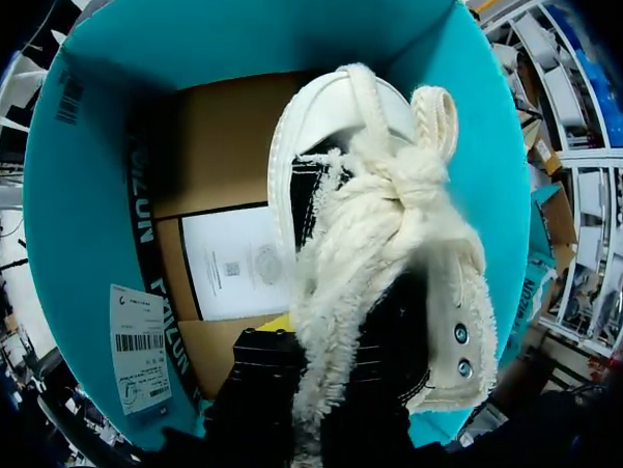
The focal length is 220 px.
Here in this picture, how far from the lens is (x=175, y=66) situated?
124mm

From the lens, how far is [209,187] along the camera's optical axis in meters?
0.19

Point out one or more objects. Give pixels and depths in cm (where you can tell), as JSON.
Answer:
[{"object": "paper sheet", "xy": [236, 266], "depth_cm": 20.8}, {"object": "shoe", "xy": [391, 223]}]

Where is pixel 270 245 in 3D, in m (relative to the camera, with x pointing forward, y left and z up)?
(0.210, 0.040, -0.011)

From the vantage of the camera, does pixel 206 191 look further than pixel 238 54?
Yes

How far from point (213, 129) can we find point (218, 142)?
1.6 centimetres

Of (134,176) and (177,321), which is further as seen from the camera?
(177,321)

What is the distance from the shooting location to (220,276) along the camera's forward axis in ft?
0.68

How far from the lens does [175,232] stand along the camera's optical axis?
0.636 ft

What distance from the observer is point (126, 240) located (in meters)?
0.14

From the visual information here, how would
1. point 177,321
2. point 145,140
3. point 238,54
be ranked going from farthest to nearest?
point 177,321
point 145,140
point 238,54

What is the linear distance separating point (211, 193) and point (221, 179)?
0.055 ft

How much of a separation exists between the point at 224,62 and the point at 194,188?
0.415 ft

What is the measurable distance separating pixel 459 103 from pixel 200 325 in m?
0.31

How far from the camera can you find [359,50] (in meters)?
0.15

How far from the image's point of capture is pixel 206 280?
0.674 ft

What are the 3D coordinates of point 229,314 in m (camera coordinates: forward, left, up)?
(0.213, 0.088, -0.087)

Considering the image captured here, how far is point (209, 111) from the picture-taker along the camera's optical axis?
0.18 meters
